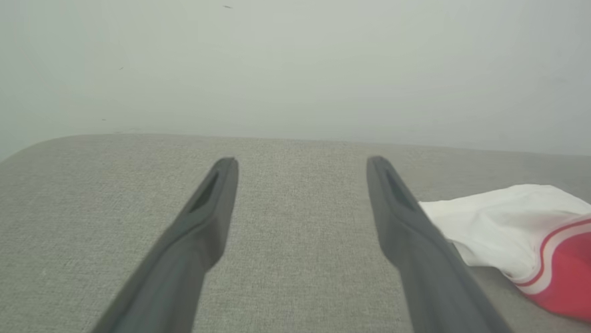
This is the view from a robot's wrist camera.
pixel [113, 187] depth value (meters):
0.371
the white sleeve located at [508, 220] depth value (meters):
0.278
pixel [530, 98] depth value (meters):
0.631
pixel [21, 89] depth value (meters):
0.653
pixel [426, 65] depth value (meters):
0.603
